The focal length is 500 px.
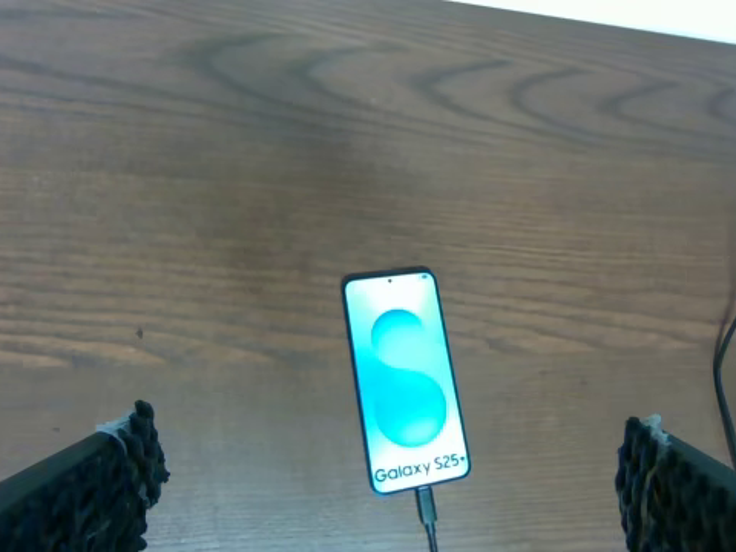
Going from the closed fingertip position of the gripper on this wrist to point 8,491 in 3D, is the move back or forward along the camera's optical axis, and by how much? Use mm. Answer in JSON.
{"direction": "back", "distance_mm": 26}

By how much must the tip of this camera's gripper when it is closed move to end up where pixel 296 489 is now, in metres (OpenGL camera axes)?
(-0.053, -0.113, -0.248)

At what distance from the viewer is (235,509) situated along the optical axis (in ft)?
1.09

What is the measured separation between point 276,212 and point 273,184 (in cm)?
2.4

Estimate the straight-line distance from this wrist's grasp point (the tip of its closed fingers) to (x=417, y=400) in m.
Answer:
0.28

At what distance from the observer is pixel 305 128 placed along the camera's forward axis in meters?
0.42

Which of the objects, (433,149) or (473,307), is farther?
(433,149)

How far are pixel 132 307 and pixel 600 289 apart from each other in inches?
14.84

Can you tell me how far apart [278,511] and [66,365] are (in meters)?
0.17

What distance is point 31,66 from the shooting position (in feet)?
1.29

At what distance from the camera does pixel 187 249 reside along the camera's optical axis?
0.38 meters

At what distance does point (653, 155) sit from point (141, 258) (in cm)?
47.7

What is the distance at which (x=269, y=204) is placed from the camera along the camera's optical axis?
0.40 metres

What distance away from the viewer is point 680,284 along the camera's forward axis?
1.462 ft

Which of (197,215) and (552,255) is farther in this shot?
(552,255)

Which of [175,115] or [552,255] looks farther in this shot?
[552,255]

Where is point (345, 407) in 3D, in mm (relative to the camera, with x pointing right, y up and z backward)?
(-15, -95, -364)

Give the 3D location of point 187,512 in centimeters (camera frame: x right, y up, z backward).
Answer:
(-11.6, -15.4, -32.8)

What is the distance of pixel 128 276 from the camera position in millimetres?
363

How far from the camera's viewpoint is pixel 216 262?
0.38m

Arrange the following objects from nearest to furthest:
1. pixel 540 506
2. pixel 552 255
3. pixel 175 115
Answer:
pixel 540 506 < pixel 175 115 < pixel 552 255

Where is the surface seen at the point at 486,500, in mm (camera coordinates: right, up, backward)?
(88, -166, -362)

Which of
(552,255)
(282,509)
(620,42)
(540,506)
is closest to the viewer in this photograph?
(282,509)

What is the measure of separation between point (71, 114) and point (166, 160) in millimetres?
78

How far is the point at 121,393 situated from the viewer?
34.1 centimetres

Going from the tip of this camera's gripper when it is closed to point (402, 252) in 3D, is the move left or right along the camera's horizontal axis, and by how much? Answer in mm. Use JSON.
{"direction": "right", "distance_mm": 24}

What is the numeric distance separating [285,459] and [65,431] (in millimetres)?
142
